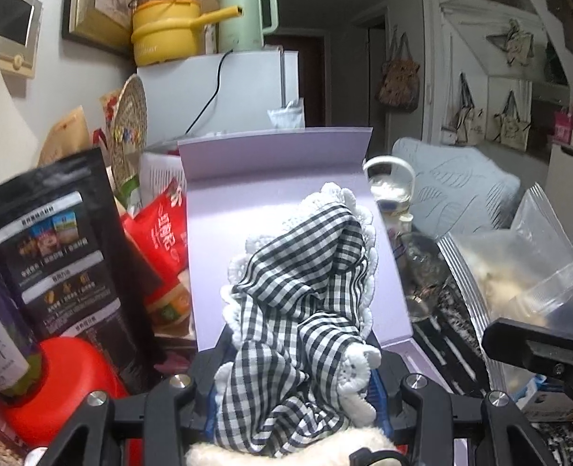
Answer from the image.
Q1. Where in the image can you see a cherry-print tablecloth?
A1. I can't spot any cherry-print tablecloth.

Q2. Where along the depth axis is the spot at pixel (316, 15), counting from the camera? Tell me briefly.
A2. Approximately 254.4 centimeters.

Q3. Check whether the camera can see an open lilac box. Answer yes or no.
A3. Yes

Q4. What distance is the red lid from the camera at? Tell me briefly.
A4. Maybe 12.5 centimeters.

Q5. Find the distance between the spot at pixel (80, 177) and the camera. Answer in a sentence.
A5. That's 19.6 centimeters.

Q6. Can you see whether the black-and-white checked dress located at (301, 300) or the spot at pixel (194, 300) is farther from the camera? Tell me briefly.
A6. Probably the spot at pixel (194, 300).

